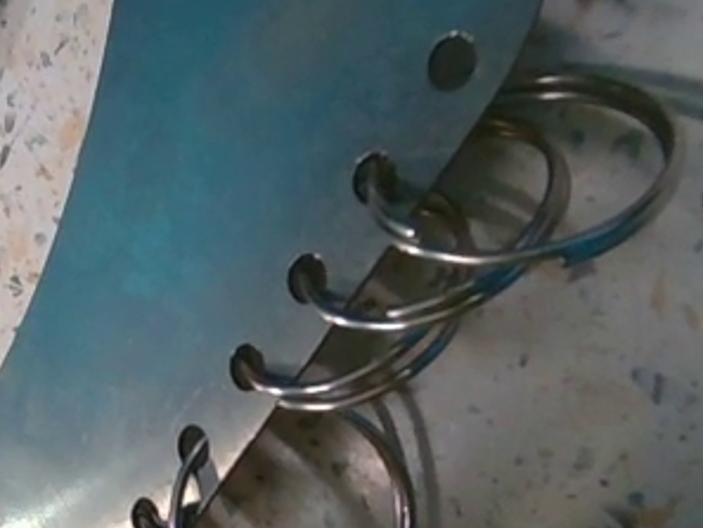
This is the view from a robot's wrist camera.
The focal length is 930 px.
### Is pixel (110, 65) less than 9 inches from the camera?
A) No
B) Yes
B

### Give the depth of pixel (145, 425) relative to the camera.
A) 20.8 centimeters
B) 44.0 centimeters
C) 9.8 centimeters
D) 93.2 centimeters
C

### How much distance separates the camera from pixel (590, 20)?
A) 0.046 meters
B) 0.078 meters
B

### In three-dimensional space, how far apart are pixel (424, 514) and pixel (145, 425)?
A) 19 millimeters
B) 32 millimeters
B

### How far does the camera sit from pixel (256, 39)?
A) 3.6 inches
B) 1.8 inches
A

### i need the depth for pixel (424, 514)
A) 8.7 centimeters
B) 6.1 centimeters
A

